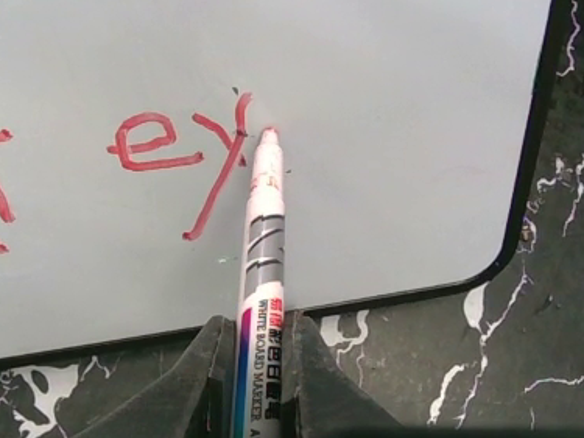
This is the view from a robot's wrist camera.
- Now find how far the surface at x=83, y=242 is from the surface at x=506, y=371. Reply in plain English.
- A string stretched from the surface at x=506, y=371 to the surface at x=83, y=242 would measure 17.4 cm.
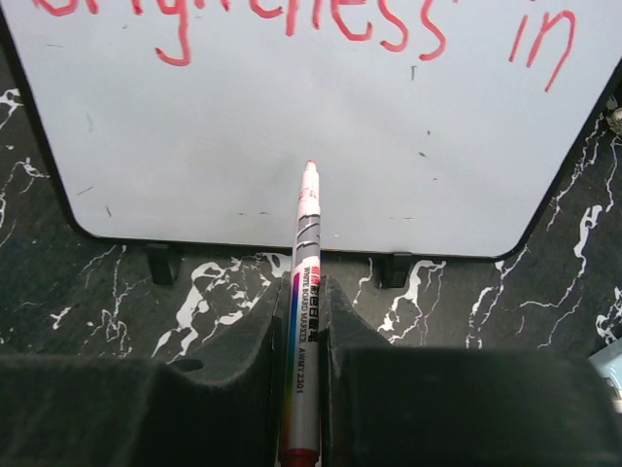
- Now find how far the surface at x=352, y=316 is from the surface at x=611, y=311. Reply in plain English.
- A string stretched from the surface at x=611, y=311 to the surface at x=352, y=316 would measure 32.7 cm.
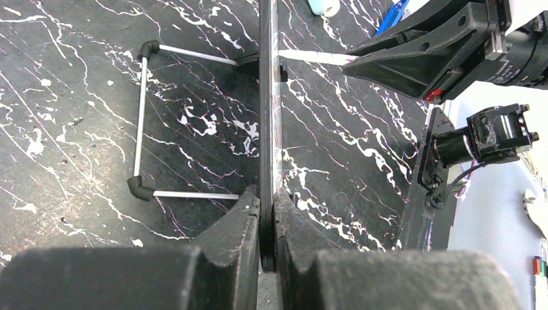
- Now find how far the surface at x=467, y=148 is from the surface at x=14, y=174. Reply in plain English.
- A string stretched from the surface at x=14, y=174 to the surface at x=467, y=148 would measure 61.0 cm.
